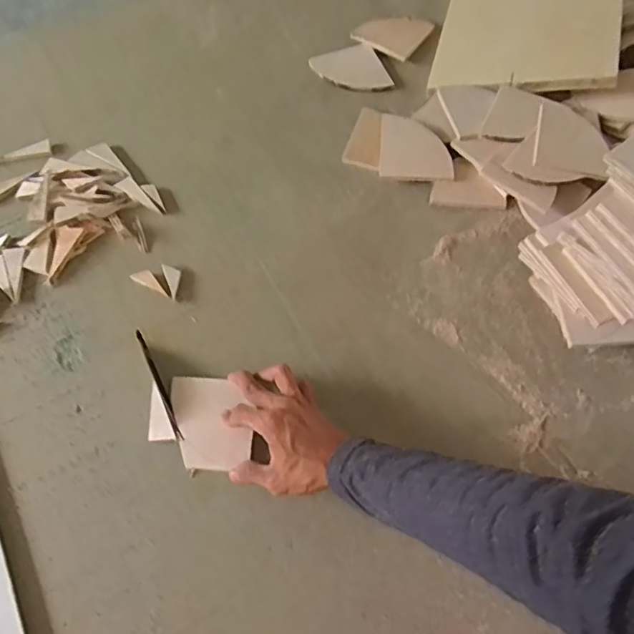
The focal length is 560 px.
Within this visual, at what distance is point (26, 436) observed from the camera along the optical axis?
2.013ft

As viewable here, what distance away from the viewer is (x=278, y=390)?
59.3cm

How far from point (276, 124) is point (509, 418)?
51.7 centimetres

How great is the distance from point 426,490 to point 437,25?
753 millimetres

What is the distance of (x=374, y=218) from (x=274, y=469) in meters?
0.360

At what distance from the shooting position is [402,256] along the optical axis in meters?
0.718

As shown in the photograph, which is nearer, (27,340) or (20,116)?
(27,340)

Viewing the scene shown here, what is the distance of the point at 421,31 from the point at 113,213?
54.9 cm

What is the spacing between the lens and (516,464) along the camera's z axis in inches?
23.38

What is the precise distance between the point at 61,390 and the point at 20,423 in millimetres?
55

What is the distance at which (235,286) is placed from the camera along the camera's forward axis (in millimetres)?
697

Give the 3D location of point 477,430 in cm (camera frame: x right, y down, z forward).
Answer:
(17.6, 12.4, 61.1)

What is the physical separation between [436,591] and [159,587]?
0.273 metres

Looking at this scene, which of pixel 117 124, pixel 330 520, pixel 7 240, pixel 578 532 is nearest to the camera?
pixel 578 532

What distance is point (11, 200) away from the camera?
74.4cm

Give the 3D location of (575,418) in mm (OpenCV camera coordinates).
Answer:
(283, 111, 611)

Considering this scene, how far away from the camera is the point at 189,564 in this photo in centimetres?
55.9

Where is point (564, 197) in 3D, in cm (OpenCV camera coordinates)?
(33.2, -16.0, 75.1)

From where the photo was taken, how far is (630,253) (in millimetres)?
498

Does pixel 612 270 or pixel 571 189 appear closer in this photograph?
pixel 612 270

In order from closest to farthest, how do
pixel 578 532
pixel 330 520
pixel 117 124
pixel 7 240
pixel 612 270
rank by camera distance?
pixel 578 532 < pixel 612 270 < pixel 330 520 < pixel 7 240 < pixel 117 124

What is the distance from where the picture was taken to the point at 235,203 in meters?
0.754

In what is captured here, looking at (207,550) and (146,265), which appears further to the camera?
(146,265)
